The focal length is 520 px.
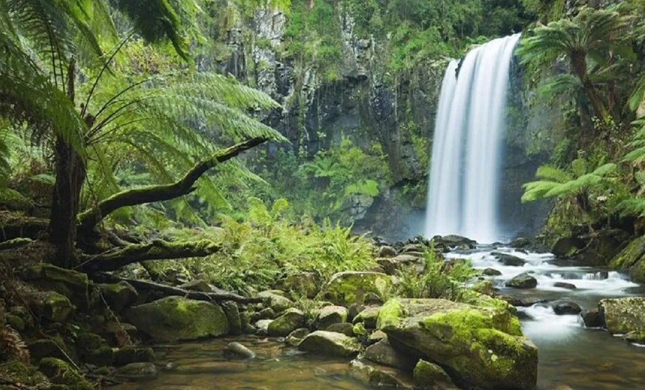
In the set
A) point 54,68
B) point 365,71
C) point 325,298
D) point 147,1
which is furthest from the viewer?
point 365,71

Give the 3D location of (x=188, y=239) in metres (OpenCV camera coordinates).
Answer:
(-1.74, 0.58, 6.76)

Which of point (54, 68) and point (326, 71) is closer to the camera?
point (54, 68)

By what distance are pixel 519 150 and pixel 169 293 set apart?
14183mm

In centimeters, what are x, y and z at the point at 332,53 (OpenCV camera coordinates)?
(40, -547, 2022)

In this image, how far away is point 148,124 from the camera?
170 inches

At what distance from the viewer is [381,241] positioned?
48.4 ft

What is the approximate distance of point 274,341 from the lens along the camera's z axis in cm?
446

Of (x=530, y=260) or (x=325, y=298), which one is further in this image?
(x=530, y=260)

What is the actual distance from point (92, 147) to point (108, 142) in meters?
0.13

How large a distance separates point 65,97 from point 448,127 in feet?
53.4

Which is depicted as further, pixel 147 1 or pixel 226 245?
pixel 226 245

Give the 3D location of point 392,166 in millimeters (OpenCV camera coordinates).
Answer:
(2597, -1063, 19484)

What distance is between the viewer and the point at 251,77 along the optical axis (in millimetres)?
20328

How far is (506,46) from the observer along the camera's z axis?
16.7m

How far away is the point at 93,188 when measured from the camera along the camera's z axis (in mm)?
4633

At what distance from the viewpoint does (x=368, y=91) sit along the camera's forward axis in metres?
19.8

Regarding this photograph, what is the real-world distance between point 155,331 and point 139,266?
138 cm

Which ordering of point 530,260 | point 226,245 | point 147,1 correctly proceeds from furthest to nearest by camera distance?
point 530,260 > point 226,245 > point 147,1

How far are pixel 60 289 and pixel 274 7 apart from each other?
2.40 m

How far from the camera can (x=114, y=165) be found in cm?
518

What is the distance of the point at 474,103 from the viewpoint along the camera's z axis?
1712 centimetres

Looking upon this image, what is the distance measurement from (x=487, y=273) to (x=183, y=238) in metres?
4.69
